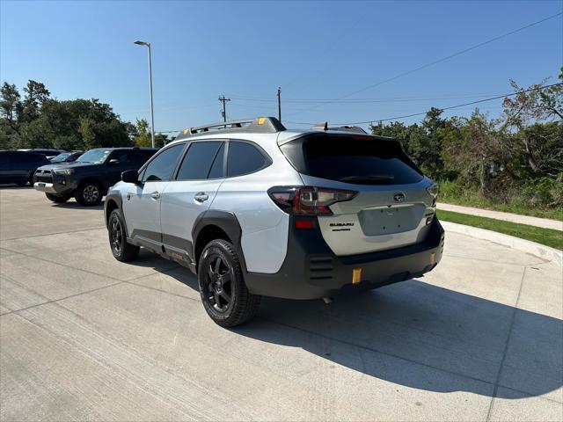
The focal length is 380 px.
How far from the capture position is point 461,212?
12797mm

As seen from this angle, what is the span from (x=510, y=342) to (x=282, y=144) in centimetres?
271

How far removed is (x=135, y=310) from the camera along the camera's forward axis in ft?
13.0

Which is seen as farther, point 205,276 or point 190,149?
point 190,149

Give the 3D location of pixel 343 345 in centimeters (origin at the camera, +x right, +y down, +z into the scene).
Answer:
(54, 116, 331)

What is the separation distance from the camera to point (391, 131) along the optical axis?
161 ft

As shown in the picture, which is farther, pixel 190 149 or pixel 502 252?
pixel 502 252

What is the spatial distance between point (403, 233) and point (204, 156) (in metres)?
2.18

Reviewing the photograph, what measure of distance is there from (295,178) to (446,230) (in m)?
7.60

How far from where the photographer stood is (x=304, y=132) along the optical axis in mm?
3230

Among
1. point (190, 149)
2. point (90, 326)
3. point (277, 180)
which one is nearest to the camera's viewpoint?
point (277, 180)

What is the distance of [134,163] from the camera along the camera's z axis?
13094 mm

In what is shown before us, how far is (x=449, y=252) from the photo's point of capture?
22.7ft

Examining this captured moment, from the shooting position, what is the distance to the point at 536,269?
6.00 metres

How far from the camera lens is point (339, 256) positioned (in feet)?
9.57

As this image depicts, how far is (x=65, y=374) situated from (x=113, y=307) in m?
1.28

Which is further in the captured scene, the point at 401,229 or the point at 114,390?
the point at 401,229

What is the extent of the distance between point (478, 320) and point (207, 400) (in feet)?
9.47

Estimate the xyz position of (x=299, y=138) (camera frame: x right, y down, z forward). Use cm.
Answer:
(15, -60, 317)

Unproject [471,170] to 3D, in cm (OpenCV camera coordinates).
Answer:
(1013, -218, 2039)

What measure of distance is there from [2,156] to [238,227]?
20.6 m

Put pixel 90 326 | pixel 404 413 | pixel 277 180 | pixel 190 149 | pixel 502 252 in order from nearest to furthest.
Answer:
pixel 404 413, pixel 277 180, pixel 90 326, pixel 190 149, pixel 502 252

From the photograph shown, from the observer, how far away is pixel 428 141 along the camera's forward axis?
41.6m
